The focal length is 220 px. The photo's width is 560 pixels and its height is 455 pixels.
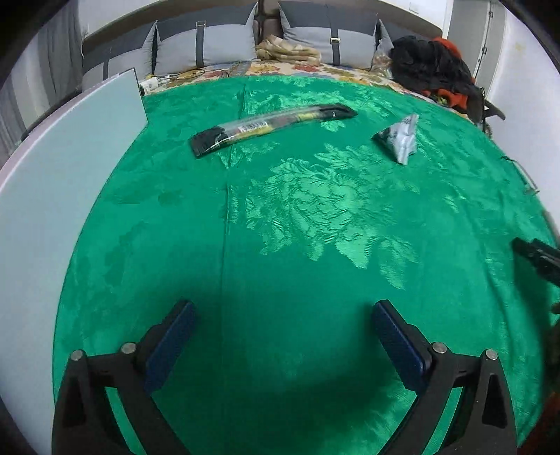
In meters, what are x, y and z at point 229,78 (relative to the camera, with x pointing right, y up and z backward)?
(-0.114, 0.347, -0.358)

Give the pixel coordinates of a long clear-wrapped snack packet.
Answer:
(269, 127)

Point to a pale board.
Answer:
(70,168)

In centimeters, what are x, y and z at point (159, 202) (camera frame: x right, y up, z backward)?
(-10.1, 3.2, -15.6)

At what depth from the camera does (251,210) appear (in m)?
0.152

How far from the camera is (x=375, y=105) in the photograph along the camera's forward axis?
299 millimetres

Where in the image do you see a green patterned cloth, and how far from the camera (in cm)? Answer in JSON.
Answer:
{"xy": [315, 245], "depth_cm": 13.8}

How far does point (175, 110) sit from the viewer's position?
10.50 inches

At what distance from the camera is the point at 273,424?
0.079 metres

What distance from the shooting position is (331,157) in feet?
0.632

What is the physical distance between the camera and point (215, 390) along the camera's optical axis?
0.285 ft

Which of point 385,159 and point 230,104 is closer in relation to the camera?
point 385,159

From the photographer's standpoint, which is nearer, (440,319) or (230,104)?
(440,319)

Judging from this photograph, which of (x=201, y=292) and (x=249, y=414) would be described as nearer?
(x=249, y=414)

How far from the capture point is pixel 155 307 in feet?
0.359

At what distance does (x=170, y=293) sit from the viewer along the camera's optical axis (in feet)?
0.378

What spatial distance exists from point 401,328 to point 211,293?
10.1cm

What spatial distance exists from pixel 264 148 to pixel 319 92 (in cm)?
21.7

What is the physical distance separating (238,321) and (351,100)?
36.8 cm

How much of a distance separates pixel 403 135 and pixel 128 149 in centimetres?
32.8

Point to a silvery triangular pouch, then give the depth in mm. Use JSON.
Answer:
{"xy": [400, 138], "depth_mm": 186}
